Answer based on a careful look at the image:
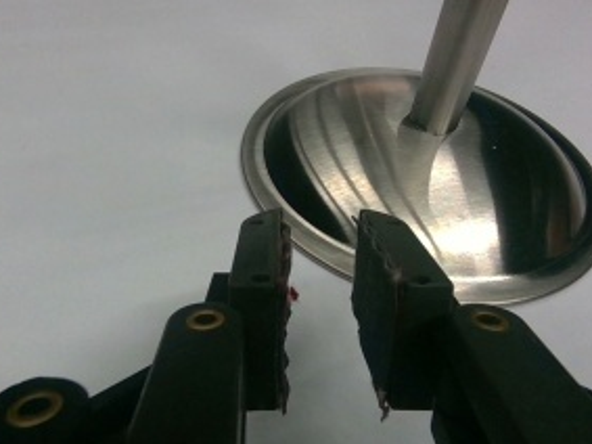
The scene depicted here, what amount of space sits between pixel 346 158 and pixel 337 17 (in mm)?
148

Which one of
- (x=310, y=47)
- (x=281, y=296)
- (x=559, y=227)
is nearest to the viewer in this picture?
(x=281, y=296)

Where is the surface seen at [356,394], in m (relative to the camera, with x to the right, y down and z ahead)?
(0.016, 0.047, 0.122)

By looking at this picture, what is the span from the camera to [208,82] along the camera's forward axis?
0.23 m

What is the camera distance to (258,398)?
78mm

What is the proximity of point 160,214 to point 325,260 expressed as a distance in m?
0.06

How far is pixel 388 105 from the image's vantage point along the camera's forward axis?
0.693 feet

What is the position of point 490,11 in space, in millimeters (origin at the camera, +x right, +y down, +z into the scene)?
(60, -65, 144)

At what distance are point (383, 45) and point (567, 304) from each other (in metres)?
0.18

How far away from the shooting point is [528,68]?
26.2 centimetres

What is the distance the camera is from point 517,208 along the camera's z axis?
0.17m

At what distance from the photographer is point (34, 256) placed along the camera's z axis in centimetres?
14.5

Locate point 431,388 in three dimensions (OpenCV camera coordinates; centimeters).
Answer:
(2.3, 2.9, 7.9)

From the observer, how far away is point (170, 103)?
211mm

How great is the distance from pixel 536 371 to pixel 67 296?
0.13 m

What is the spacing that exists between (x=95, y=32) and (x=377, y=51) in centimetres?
16.1

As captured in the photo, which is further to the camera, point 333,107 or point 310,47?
point 310,47

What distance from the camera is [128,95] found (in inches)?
8.42

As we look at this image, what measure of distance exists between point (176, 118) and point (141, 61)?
56 millimetres

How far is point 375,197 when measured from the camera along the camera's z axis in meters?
0.17

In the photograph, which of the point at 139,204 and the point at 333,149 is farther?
the point at 333,149

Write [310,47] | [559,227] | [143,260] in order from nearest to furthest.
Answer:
[143,260], [559,227], [310,47]

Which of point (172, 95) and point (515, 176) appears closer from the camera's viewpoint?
point (515, 176)
